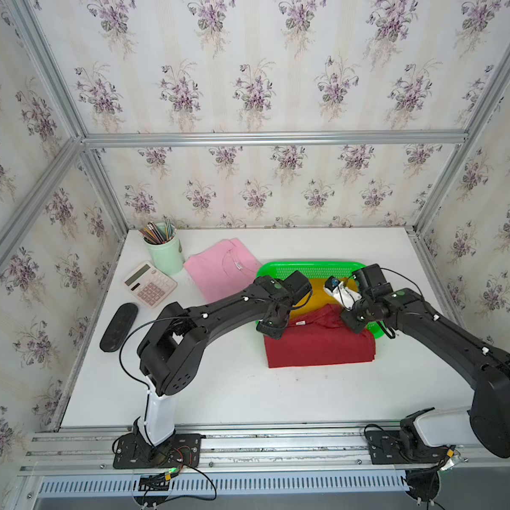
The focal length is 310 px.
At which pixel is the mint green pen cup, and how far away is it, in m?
(167, 257), 1.046 m
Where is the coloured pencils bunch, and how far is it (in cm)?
(152, 234), 102.5 cm
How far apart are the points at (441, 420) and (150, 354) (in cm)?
53.9
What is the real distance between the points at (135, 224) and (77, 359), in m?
0.541
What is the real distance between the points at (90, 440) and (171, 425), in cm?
30.1
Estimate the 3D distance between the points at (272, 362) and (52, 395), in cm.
60.8
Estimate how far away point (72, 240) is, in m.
0.956
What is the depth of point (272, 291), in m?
0.637
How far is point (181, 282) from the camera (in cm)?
107.3
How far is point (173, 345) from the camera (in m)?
0.530
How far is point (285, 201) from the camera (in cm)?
118.9
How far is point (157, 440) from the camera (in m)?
0.618
